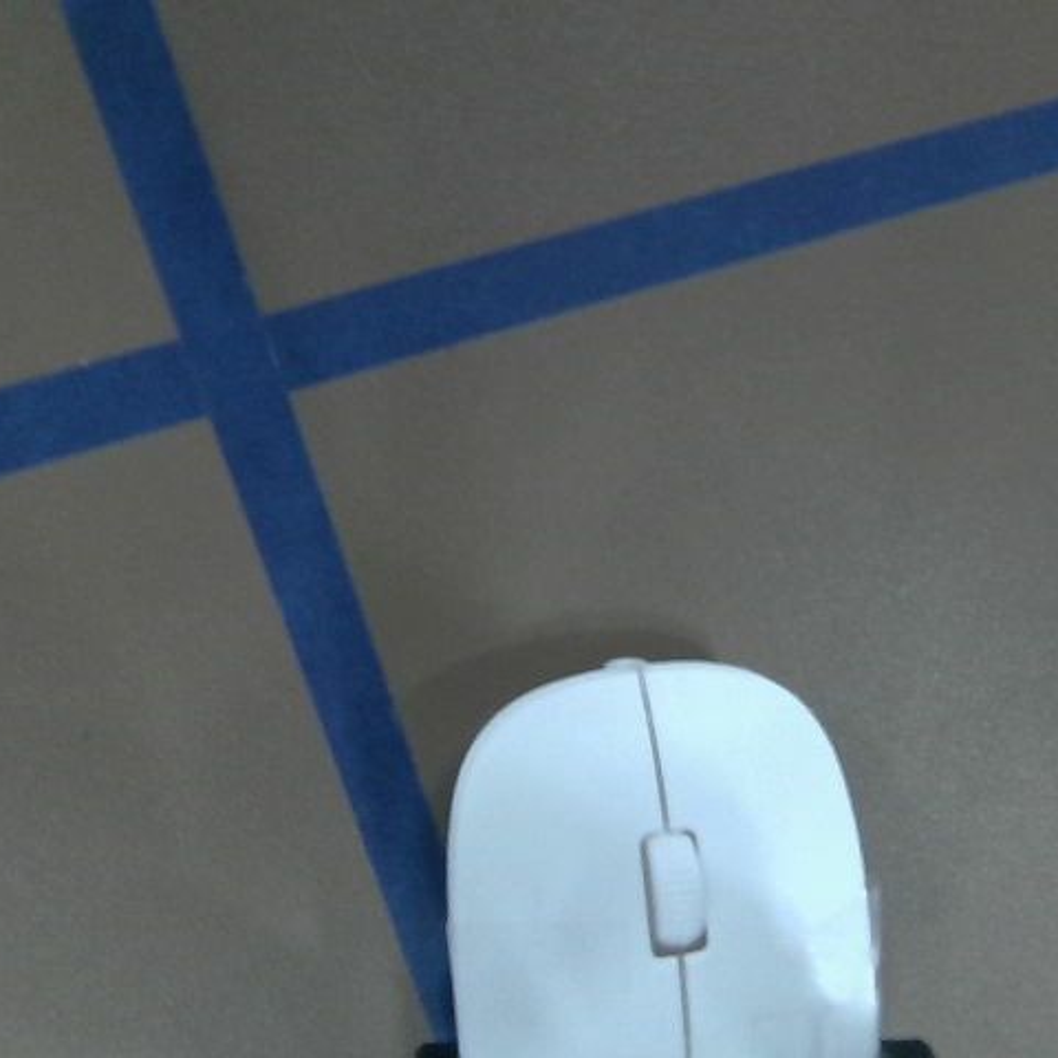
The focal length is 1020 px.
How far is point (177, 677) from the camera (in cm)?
14.2
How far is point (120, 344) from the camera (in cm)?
13.5
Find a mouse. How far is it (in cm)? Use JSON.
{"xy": [660, 887], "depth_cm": 13.6}
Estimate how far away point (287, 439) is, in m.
0.141
